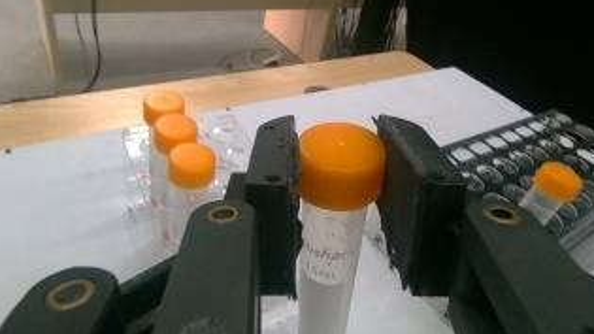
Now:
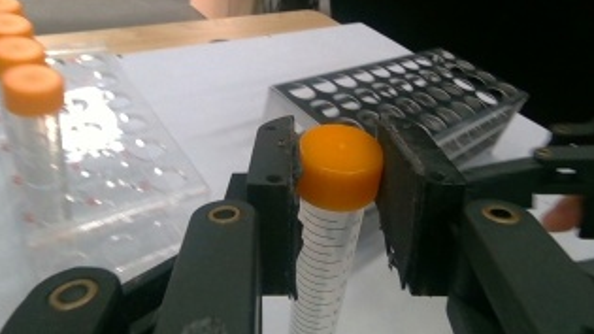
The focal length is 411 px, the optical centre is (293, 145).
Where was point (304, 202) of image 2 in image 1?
moved
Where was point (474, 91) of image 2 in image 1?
out of view
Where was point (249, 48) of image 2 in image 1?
[347, 98]
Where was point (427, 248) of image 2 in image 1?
on the gripper
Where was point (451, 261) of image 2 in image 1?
on the gripper
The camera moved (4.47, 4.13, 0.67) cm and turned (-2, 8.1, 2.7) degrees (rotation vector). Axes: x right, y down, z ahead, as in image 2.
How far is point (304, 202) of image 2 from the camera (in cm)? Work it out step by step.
Same point in image 1: it moved, so can't triangulate
Depth by eye ≈ 10.0 cm
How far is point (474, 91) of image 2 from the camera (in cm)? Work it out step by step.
Same point in image 1: out of view, so can't triangulate
Depth by eye ≈ 36.3 cm
